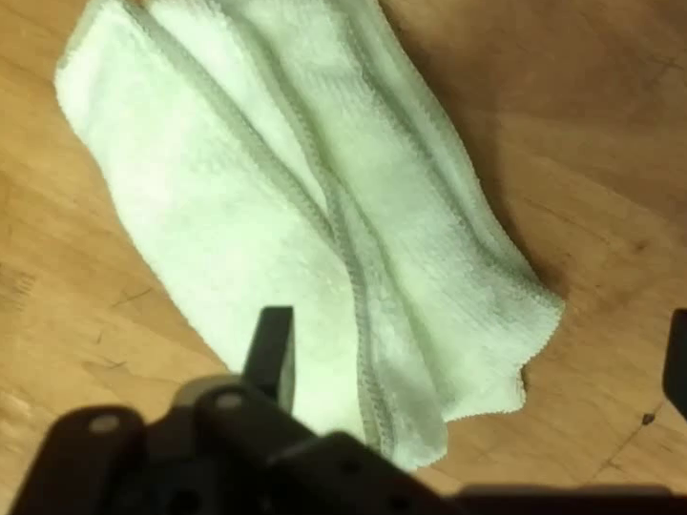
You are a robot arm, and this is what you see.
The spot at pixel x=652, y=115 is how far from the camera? Estimated at 9.5 inches.
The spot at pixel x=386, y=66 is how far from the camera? Estimated at 8.9 inches.
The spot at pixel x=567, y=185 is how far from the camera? Estimated at 10.1 inches.
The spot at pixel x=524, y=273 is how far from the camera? Estimated at 10.3 inches.
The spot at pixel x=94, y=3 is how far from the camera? Estimated at 8.9 inches.
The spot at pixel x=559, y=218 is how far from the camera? Estimated at 10.4 inches.
